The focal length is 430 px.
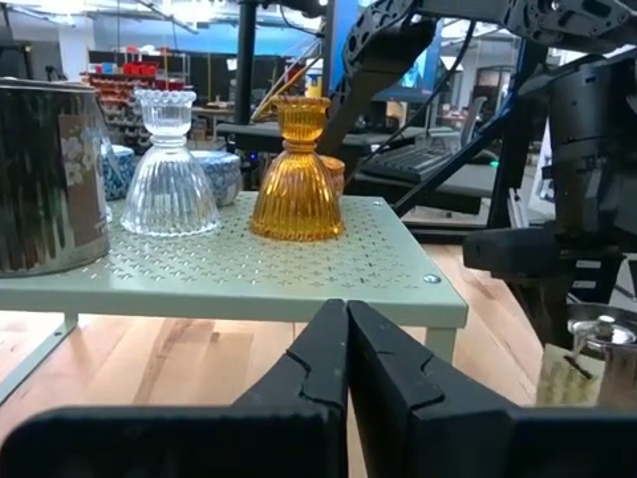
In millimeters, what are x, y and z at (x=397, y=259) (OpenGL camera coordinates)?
(48, -13, -267)

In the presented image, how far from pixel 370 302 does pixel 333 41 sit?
88.3 centimetres

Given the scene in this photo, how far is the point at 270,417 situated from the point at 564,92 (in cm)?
33.6

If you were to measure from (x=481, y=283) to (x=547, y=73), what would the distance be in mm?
365

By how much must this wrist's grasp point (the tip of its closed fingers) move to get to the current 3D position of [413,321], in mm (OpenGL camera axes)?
(39, -21, -102)

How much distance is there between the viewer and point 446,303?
8.35 inches

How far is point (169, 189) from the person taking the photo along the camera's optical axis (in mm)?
289

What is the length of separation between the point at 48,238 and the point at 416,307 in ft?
0.624

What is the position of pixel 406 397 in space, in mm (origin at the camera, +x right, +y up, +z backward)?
(13, -23, -61)

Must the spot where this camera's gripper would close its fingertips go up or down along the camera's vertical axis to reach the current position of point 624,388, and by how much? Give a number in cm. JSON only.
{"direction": "down", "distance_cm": 7.5}

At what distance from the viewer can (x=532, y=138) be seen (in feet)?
2.385

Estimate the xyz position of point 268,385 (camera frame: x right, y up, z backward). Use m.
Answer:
(-0.007, -0.022, -0.064)

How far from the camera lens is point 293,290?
22.0 cm

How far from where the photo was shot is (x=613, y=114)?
281mm

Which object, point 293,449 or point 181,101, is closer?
point 293,449

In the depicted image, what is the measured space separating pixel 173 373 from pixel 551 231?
326 millimetres

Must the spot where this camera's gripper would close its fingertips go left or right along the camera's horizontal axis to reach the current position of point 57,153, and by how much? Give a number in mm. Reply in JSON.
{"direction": "left", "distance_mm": 137}

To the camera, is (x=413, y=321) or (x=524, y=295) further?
(x=524, y=295)

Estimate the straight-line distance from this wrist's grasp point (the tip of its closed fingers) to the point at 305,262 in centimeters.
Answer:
14.7

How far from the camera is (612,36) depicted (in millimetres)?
274

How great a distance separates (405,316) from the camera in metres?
0.211

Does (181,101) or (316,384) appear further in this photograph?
(181,101)

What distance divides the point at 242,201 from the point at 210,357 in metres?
0.153

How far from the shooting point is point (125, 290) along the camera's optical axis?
20.9 centimetres

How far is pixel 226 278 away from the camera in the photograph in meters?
0.230

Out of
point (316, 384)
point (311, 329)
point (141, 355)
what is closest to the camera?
point (316, 384)

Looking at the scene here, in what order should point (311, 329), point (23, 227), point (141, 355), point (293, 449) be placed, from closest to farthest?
point (293, 449) → point (311, 329) → point (23, 227) → point (141, 355)
